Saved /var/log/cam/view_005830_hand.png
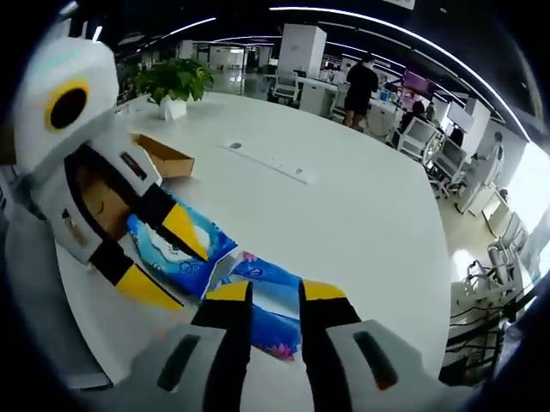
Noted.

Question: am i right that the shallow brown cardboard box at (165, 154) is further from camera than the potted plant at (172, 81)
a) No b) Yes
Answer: a) No

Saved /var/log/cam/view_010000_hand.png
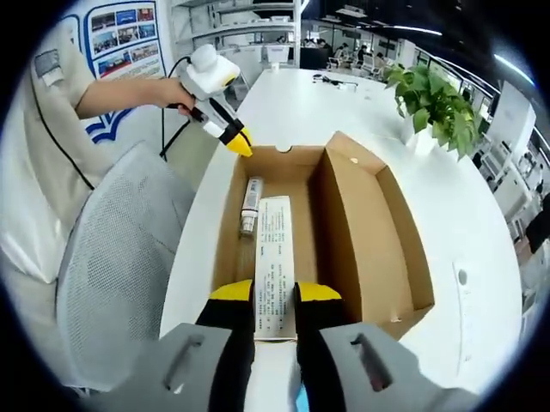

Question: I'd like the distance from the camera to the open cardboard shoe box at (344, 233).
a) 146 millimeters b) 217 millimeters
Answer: b) 217 millimeters

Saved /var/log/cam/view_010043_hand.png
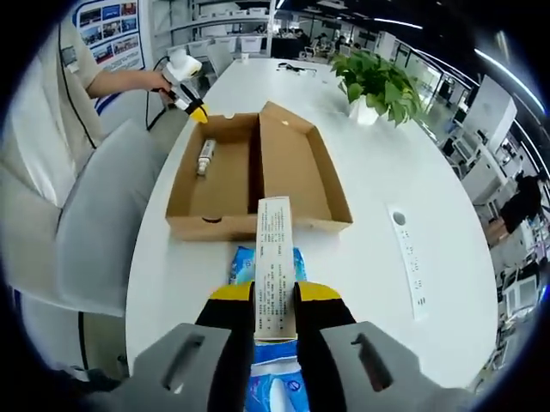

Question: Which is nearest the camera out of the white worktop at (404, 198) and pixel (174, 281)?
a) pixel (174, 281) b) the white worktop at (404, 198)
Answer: a) pixel (174, 281)

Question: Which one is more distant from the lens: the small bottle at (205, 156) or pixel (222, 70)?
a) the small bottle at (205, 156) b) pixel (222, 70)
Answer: b) pixel (222, 70)

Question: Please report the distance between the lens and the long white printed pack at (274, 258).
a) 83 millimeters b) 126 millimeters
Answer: b) 126 millimeters

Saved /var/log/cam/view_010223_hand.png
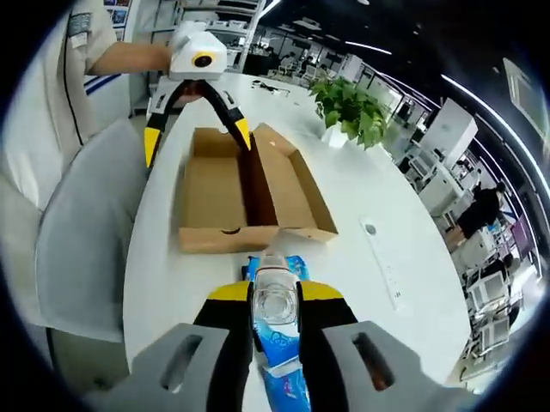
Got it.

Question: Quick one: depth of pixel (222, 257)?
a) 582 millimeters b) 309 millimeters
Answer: b) 309 millimeters

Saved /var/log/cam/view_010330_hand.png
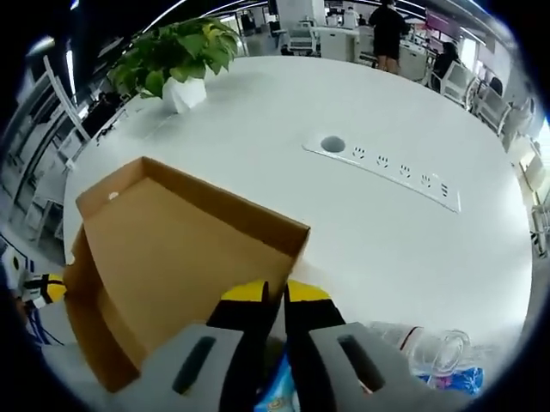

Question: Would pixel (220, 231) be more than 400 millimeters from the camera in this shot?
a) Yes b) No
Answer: b) No

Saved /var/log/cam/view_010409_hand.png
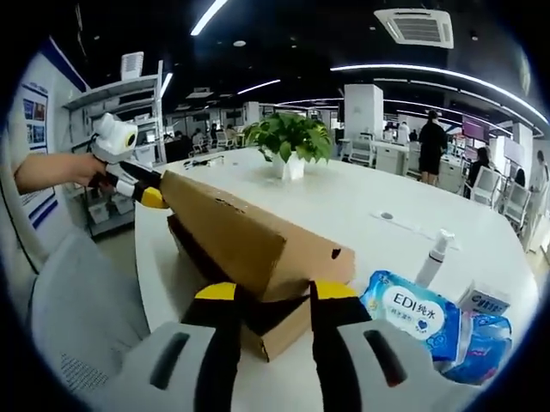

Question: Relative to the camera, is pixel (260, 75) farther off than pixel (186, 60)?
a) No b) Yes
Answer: b) Yes

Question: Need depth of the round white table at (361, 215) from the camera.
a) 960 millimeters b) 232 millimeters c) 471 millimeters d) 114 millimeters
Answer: c) 471 millimeters

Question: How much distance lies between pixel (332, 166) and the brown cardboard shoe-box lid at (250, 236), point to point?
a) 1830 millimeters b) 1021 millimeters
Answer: b) 1021 millimeters

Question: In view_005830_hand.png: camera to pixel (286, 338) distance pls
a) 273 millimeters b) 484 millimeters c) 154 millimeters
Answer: c) 154 millimeters

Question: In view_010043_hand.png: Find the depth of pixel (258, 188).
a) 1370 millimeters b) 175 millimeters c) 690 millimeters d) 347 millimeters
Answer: d) 347 millimeters

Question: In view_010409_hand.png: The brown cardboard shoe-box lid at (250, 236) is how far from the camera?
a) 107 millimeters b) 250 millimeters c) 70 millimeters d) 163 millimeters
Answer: a) 107 millimeters

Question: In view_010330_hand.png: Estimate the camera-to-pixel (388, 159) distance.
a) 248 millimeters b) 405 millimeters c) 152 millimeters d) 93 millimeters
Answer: a) 248 millimeters

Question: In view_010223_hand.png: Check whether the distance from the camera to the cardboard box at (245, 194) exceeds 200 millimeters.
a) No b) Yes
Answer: b) Yes

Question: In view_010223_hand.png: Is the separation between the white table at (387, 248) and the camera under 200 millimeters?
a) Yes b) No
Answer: b) No

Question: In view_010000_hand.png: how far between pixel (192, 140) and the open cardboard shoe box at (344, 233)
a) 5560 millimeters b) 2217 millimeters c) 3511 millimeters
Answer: b) 2217 millimeters

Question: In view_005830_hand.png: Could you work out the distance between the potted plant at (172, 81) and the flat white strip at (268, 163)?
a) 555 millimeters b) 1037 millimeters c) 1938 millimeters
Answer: a) 555 millimeters

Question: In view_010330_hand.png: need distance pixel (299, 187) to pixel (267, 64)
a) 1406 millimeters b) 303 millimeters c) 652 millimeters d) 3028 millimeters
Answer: c) 652 millimeters

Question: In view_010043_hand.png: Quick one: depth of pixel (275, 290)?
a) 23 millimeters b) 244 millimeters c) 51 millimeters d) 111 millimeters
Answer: d) 111 millimeters

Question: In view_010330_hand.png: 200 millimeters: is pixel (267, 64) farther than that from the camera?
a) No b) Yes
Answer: b) Yes

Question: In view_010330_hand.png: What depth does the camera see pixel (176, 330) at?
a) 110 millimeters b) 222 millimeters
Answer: a) 110 millimeters

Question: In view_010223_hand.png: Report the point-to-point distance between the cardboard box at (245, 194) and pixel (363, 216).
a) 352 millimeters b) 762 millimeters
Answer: a) 352 millimeters

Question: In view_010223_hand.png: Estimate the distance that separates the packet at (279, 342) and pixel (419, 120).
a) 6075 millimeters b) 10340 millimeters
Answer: a) 6075 millimeters

